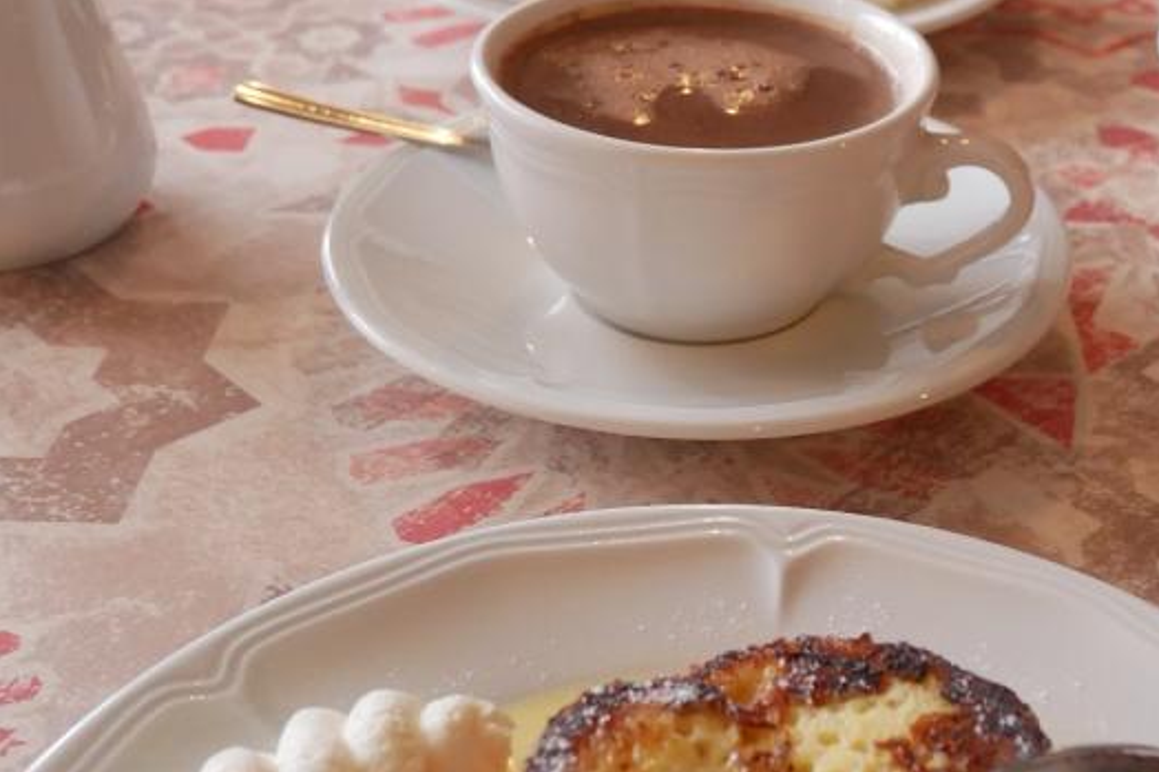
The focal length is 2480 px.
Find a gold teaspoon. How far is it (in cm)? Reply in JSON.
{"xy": [350, 118], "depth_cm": 55.0}
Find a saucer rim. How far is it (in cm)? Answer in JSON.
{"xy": [660, 412], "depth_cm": 47.0}
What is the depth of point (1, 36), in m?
0.52
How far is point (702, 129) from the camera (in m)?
0.50
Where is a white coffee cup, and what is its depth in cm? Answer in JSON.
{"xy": [733, 200], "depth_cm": 47.7}
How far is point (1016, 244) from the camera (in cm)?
52.6
